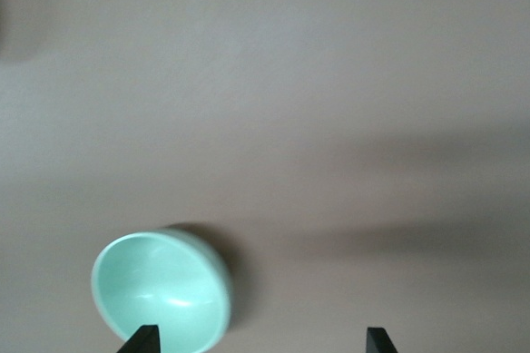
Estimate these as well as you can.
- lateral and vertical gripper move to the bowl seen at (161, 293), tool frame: Left by 5in / down by 2in.
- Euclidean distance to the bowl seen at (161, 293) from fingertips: 9in.
